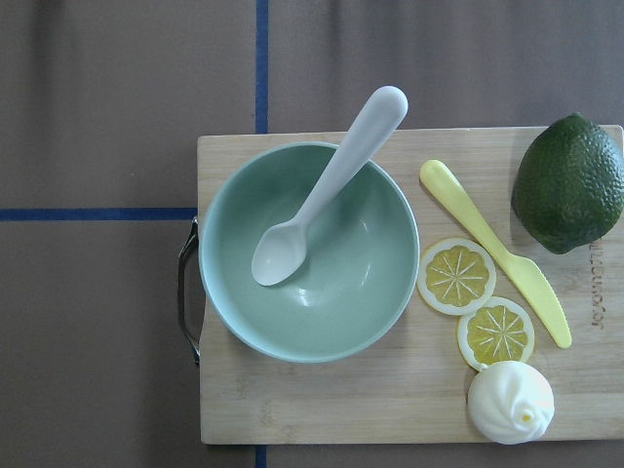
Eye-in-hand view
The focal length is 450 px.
**Question:** What's the distance from my viewpoint to the cutting board located at [293, 419]? Give it in millimeters. Reply in plain English.
**Answer:** The distance from the camera to the cutting board located at [293, 419] is 344 millimeters.

**Question:** Give the depth of the spot at [557, 230] relative to the camera. Give it in millimeters. Reply in plain English.
**Answer:** The spot at [557, 230] lies at roughly 300 millimeters from the camera.

**Question:** If you measured straight from the green bowl located at [322, 292] to the cutting board located at [293, 419] with a ruler, what would you get? Give it in millimeters. Reply in plain English.
**Answer:** The distance of the green bowl located at [322, 292] from the cutting board located at [293, 419] is about 105 millimeters.

